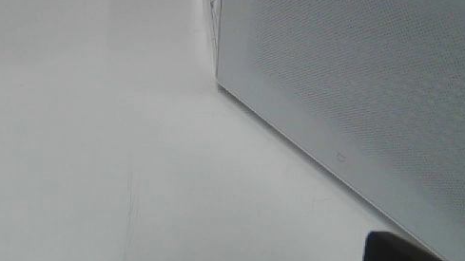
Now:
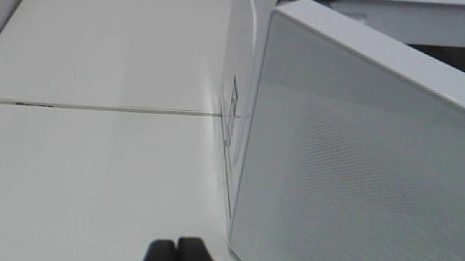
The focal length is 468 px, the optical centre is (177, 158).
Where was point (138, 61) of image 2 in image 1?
out of view
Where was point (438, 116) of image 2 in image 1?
out of view
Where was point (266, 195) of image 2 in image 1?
[242, 24]
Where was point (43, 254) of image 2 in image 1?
[63, 103]
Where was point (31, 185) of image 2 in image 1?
[45, 54]
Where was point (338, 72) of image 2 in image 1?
out of view
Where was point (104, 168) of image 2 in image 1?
[106, 37]
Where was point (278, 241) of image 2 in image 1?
[254, 64]
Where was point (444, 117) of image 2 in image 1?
out of view
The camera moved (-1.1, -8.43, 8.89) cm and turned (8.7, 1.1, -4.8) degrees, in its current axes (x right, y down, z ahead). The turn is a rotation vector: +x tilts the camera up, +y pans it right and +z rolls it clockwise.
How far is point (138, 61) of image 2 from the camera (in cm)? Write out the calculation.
Same point in image 1: out of view, so can't triangulate
Depth by eye ≈ 72.5 cm
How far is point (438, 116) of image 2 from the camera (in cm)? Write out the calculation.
Same point in image 1: out of view, so can't triangulate
Depth by eye ≈ 23.3 cm
